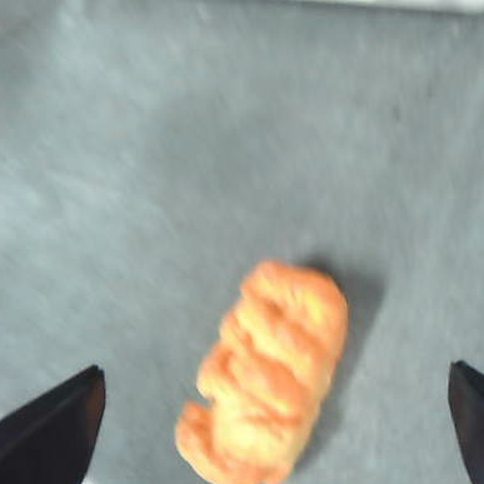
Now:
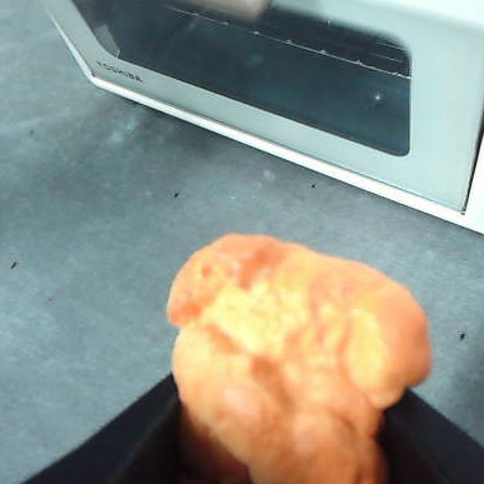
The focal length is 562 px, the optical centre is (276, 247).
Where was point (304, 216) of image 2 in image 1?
[241, 45]
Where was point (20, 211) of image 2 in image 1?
[1, 112]
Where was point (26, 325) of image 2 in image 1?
[22, 207]
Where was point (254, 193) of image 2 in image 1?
[193, 36]
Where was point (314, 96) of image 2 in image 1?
out of view
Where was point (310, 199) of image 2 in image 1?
[245, 26]
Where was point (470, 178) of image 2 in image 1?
out of view
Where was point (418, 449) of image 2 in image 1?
on the gripper
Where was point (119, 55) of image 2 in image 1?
out of view
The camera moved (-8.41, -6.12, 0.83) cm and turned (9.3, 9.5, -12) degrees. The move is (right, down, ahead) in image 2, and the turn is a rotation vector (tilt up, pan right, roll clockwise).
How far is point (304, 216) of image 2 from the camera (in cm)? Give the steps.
In image 1: (241, 45)
Lens distortion: small
Corrected for the turn = (241, 45) rotated by (-9.3, -9.5, 12) degrees = (183, 128)
Disparity in x = 183 - 304 = -121 px
Pixels from centre = 183 - 276 = -93 px
Depth = (focal length * move right - pixels from centre * move ahead) / disparity = (562 * (-8.41) - (-93) * 0.83) / (-121) = (-4726.42 - (-77.19)) / (-121) = -4649.23 / (-121) = 38.4 cm
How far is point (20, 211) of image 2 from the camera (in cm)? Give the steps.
In image 1: (1, 112)
Lens distortion: small
Corrected for the turn = (1, 112) rotated by (-9.3, -9.5, 12) degrees = (-85, 130)
Disparity in x = -85 - 20 = -105 px
Pixels from centre = -85 - 276 = -361 px
Depth = (focal length * move right - pixels from centre * move ahead) / disparity = (562 * (-8.41) - (-361) * 0.83) / (-105) = (-4726.42 - (-299.63)) / (-105) = -4426.79 / (-105) = 42.2 cm
